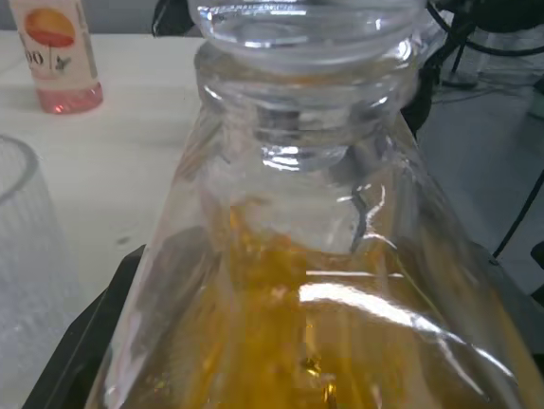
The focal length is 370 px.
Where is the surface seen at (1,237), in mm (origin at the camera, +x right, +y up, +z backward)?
(-78, -10, -105)

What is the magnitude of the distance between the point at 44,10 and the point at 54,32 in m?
0.02

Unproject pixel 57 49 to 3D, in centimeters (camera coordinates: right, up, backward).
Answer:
(-19.2, 13.8, -32.9)

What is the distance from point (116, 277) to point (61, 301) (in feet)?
0.30

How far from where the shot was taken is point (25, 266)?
11.6 cm

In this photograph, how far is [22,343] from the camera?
0.409ft

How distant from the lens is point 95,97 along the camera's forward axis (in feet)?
1.22

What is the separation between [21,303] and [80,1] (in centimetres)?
32.0

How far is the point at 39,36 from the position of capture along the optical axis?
320 millimetres

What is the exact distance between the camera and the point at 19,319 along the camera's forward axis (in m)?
0.12

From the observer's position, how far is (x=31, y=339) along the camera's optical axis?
127 mm

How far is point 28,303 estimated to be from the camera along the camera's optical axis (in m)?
0.12

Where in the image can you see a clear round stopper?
(309, 16)

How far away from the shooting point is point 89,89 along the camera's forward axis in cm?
36.2
